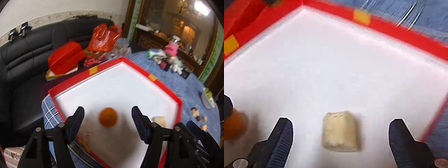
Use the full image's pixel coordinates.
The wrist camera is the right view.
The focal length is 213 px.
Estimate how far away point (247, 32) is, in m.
0.285
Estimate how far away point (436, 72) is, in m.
0.203
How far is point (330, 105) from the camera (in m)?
0.198
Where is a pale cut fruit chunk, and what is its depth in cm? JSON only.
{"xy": [341, 136], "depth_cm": 15.7}
